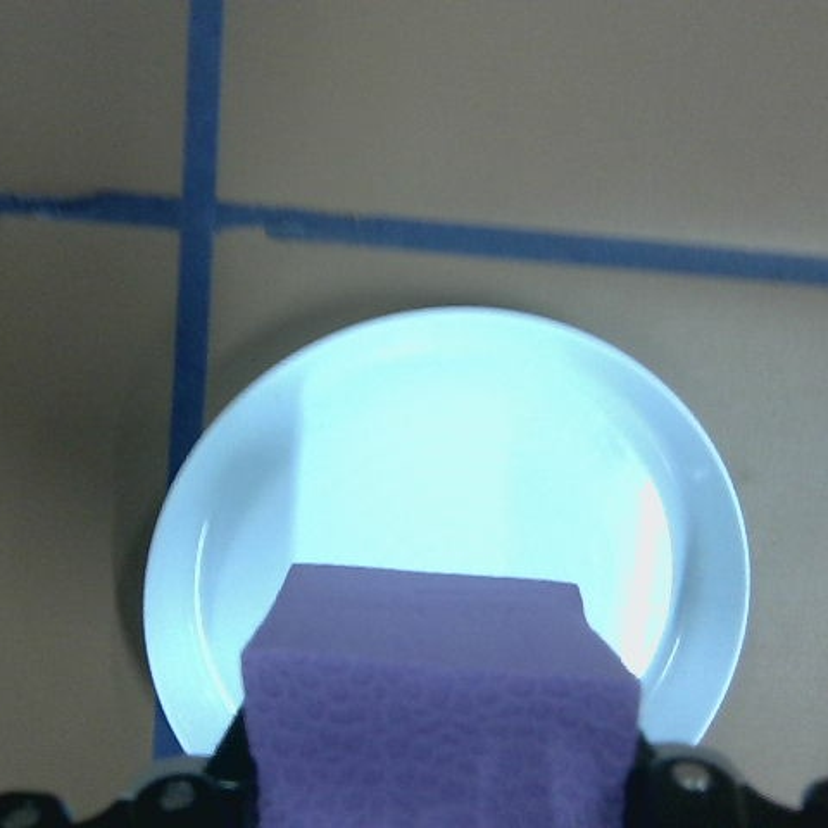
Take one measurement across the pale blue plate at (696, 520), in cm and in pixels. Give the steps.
True span ~ 18.7 cm
Opposite edges: (154, 534), (742, 522)
Span in the image = sqrt((742 - 154)**2 + (534 - 522)**2) = 588 px
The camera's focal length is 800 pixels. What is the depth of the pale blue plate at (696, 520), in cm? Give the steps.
Depth = focal length * true span / span in the image = 800 * 18.7 / 588 = 25.4 cm
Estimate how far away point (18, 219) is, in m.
0.238
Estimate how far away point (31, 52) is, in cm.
23.4
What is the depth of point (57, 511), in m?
0.253
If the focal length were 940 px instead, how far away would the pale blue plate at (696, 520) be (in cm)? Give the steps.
Depth = focal length * true span / span in the image = 940 * 18.7 / 588 = 29.9 cm
